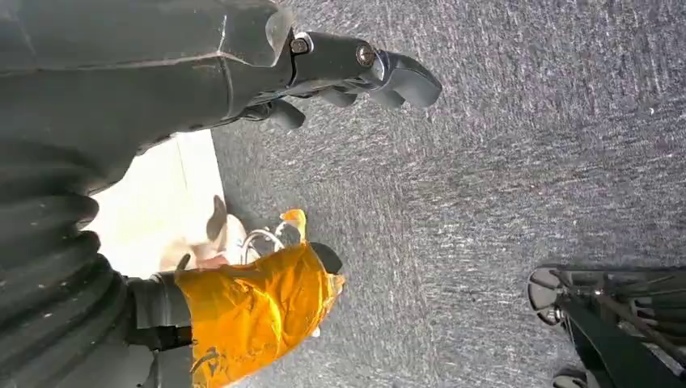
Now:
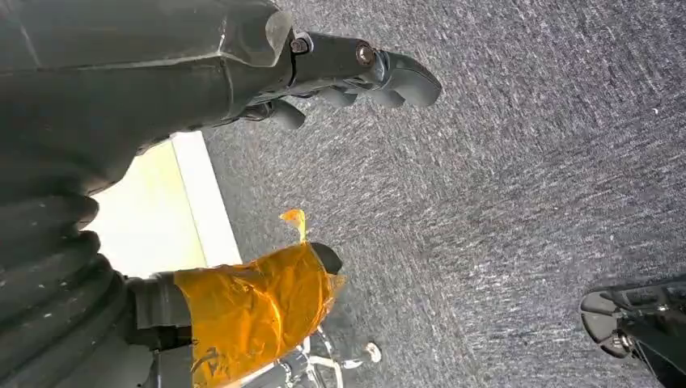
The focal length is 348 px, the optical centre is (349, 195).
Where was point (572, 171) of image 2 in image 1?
[557, 154]
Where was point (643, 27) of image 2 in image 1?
[669, 20]
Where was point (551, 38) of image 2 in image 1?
[575, 11]
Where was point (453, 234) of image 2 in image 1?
[431, 191]
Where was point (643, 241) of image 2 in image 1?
[601, 230]
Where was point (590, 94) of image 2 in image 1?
[596, 81]
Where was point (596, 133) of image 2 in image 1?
[590, 121]
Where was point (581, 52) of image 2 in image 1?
[600, 34]
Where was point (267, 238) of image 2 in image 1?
[248, 162]
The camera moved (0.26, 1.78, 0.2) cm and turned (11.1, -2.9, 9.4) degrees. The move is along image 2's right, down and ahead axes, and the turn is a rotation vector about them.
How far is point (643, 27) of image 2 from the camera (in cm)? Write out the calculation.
In image 1: (669, 20)
Lens distortion: small
Without the rotation = (669, 20) rotated by (-11.1, 2.9, -9.4) degrees = (646, 44)
Parallax in y = 44 - 27 = 17 px
Pixels from centre = 44 - 195 = -151 px
Depth = (focal length × move down - pixels from centre × move ahead) / parallax = (348 × 1.78 - (-151) × 0.2) / 17 = (619.44 - (-30.2)) / 17 = 649.64 / 17 = 38.2 cm
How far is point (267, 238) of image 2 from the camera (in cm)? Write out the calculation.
In image 1: (248, 162)
Lens distortion: small
Without the rotation = (248, 162) rotated by (-11.1, 2.9, -9.4) degrees = (268, 245)
Parallax in y = 245 - 238 = 7 px, too small to triangulate
Depth ≈ 100.8 cm
